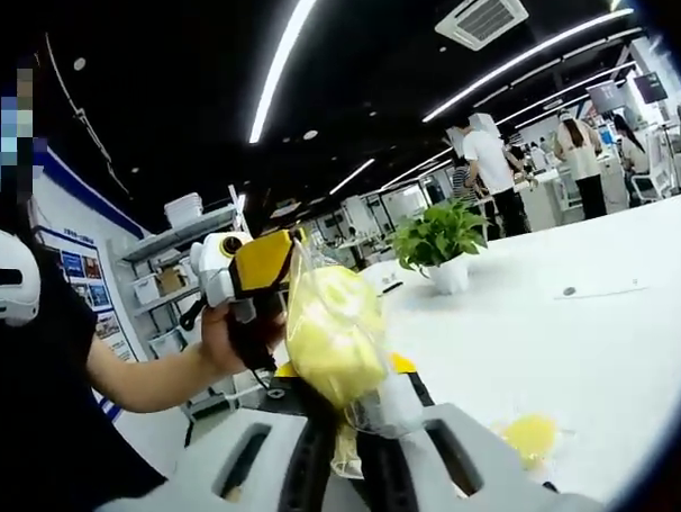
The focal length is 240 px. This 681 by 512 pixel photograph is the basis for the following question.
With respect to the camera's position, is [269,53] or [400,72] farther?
[400,72]

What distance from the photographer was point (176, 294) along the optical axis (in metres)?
1.747

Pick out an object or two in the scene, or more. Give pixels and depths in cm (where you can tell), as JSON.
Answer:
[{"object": "potted plant", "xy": [441, 244], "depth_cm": 69.0}, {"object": "yellow block", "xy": [333, 335]}, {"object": "white table", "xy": [614, 364]}]

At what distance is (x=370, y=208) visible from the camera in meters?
5.723

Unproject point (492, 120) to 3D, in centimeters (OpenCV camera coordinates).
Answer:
(391.2, -343.6, 442.9)

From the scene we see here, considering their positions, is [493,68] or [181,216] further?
[493,68]

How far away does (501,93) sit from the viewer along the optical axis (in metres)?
3.434

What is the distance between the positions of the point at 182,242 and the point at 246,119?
1622 mm

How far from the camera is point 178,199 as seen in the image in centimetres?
199.2

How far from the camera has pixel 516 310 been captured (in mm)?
481

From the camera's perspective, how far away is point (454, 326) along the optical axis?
584mm

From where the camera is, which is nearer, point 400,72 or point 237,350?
point 237,350

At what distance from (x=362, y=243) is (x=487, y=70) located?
4.646 metres

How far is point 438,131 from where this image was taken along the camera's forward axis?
4.981 meters

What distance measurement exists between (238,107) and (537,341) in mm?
2927

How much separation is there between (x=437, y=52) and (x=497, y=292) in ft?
10.059

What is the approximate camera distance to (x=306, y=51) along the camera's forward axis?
62.82 inches

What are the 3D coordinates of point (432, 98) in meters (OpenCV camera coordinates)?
(1.580, -2.715, 3.221)
